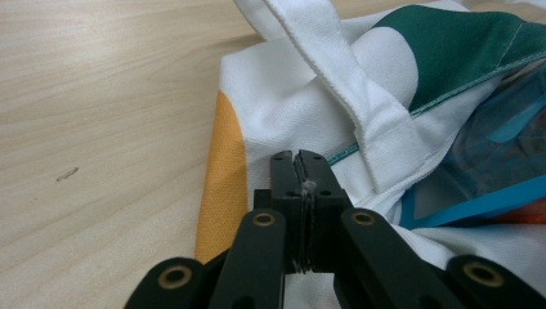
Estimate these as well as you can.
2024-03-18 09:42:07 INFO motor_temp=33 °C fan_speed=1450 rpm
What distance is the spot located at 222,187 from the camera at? 10.0 centimetres
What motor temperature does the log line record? 33 °C
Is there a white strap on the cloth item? Yes, a white strap loops over the cloth item.
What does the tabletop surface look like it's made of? Light wood or wood-look laminate
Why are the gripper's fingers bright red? They aren't red; they're black.
